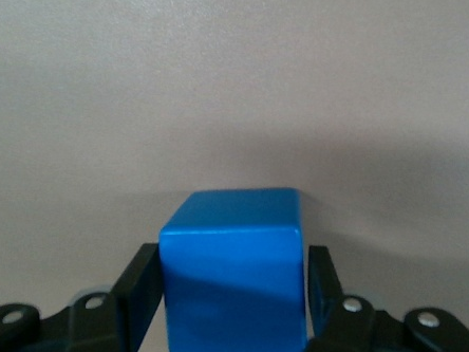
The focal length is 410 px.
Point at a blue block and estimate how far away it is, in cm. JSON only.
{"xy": [232, 275], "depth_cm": 13.9}
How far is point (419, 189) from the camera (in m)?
0.18
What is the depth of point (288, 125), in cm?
18.4
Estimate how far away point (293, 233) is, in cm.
13.6
